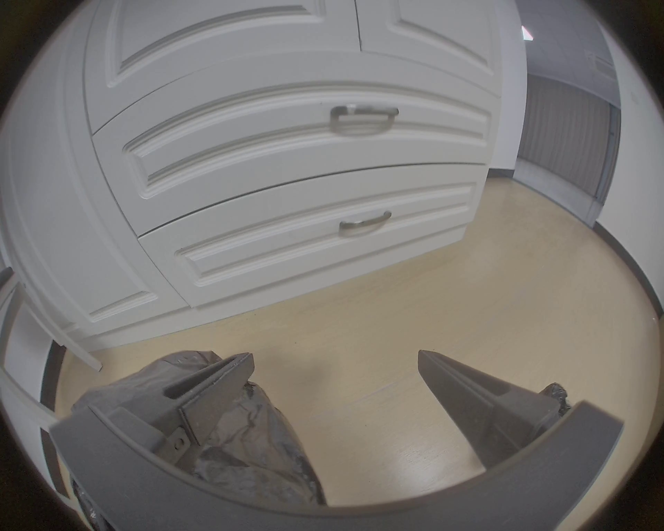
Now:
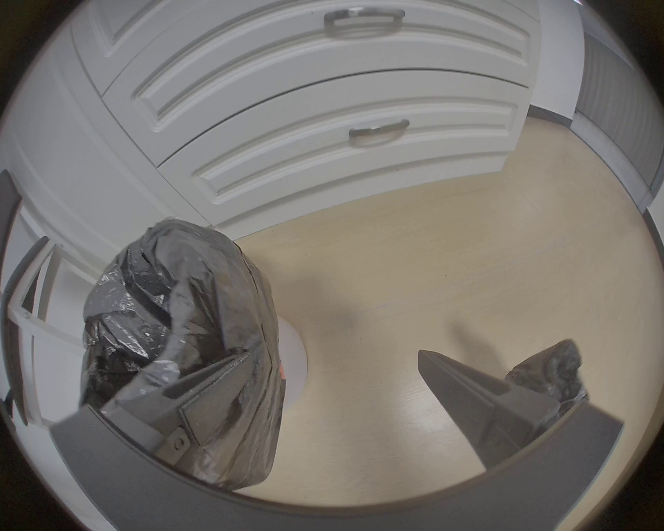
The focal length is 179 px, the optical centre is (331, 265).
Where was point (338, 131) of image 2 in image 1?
[330, 223]
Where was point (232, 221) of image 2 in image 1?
[214, 303]
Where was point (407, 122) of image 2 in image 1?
[389, 214]
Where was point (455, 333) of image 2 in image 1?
hidden
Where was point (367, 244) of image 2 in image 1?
[357, 327]
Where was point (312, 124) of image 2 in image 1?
[306, 217]
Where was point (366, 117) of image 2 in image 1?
[355, 211]
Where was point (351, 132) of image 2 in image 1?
[341, 224]
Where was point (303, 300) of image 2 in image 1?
[298, 392]
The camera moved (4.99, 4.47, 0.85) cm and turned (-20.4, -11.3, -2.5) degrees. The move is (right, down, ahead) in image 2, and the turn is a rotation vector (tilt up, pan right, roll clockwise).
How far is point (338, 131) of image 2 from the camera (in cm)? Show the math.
Match in image 1: (330, 223)
Lens distortion: too large to triangulate
Depth by eye ≈ 25.8 cm
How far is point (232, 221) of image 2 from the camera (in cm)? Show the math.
Match in image 1: (214, 303)
Lens distortion: too large to triangulate
Depth by eye ≈ 38.3 cm
